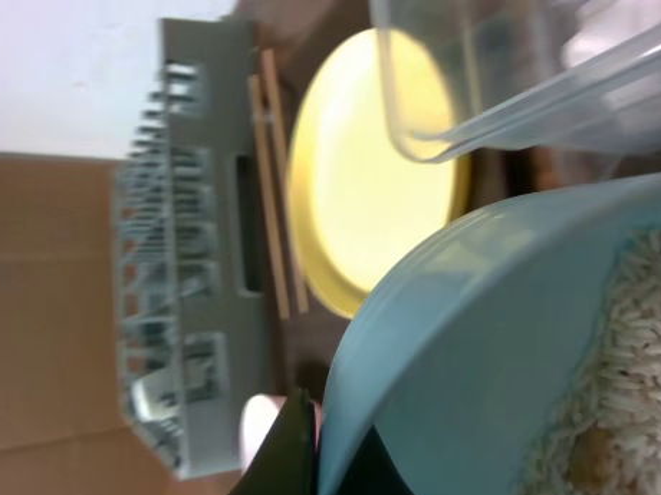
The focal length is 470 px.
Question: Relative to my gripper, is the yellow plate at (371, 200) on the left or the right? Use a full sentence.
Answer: Relative to the end effector, the yellow plate at (371, 200) falls on the right.

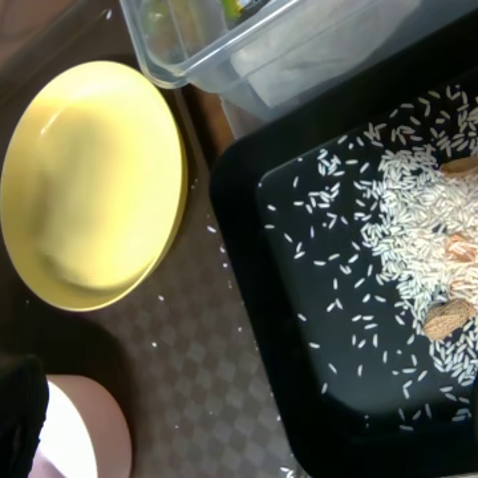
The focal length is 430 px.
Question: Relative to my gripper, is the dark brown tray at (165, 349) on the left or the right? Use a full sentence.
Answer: Relative to the end effector, the dark brown tray at (165, 349) falls on the left.

